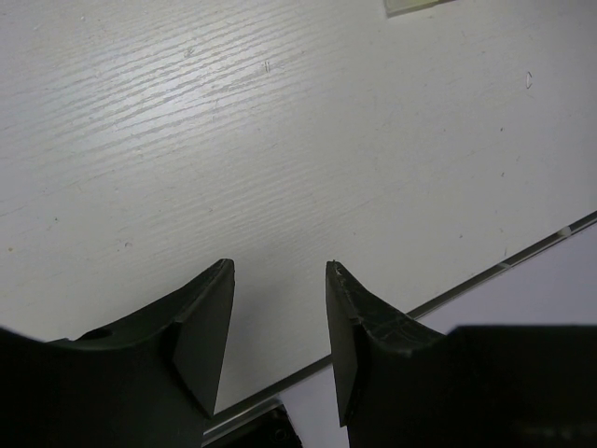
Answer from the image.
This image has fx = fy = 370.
The estimated depth of the spot at x=446, y=313 from the camera is 29.0 cm.
Between the spot at x=545, y=232 and the spot at x=166, y=203, the one lying at greater depth is the spot at x=545, y=232.
The spot at x=313, y=192 appears at a camera distance of 25.2 cm.
The distance separating the spot at x=516, y=153 and the spot at x=313, y=192 is roughly 17.1 cm.
